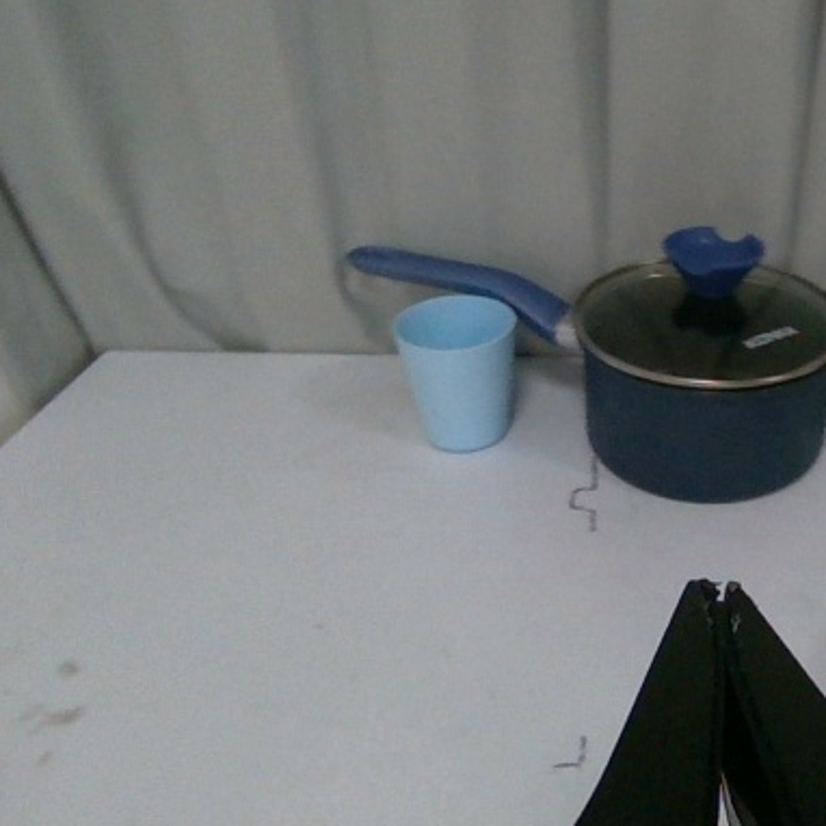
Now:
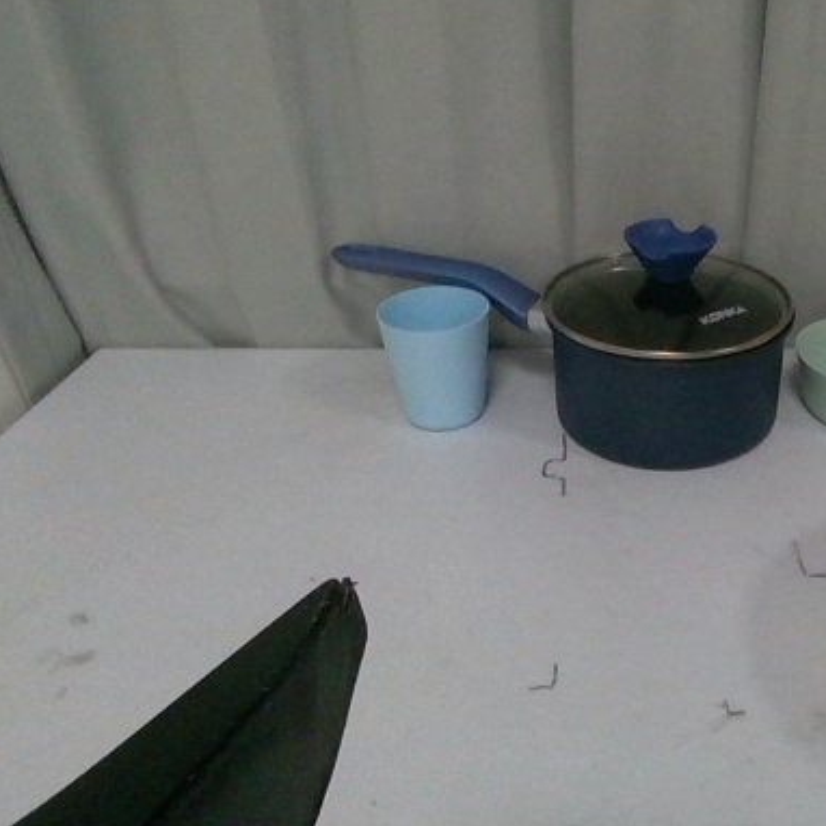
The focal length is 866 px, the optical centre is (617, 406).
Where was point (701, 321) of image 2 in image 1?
[746, 344]
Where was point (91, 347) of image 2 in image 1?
[97, 348]
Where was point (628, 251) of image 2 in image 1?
[666, 259]
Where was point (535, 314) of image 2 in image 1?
[564, 328]
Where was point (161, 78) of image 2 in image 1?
[162, 69]
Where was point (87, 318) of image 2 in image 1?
[91, 319]
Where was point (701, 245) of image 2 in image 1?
[747, 258]
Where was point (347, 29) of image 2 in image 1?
[362, 15]
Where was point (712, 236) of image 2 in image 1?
[759, 248]
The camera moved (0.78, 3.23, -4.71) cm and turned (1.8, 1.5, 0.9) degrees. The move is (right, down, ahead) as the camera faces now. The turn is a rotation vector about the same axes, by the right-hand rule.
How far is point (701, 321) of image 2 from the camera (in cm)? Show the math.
Same point in image 1: (746, 344)
Lens distortion: small
With the camera's turn undone = (746, 344) rotated by (-1.8, -1.5, -0.9) degrees = (722, 370)
Parallax in y = 370 - 321 = 49 px
Pixels from centre = 370 - 406 = -36 px
Depth = (focal length · move down - pixels from centre · move ahead) / parallax = (866 · 3.23 - (-36) · (-4.71)) / 49 = (2797.18 - 169.56) / 49 = 2627.62 / 49 = 53.6 cm
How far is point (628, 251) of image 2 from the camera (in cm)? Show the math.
Same point in image 1: (666, 259)
Lens distortion: small
With the camera's turn undone = (666, 259) rotated by (-1.8, -1.5, -0.9) degrees = (641, 286)
Parallax in y = 286 - 251 = 35 px
Pixels from centre = 286 - 406 = -120 px
Depth = (focal length · move down - pixels from centre · move ahead) / parallax = (866 · 3.23 - (-120) · (-4.71)) / 35 = (2797.18 - 565.2) / 35 = 2231.98 / 35 = 63.8 cm
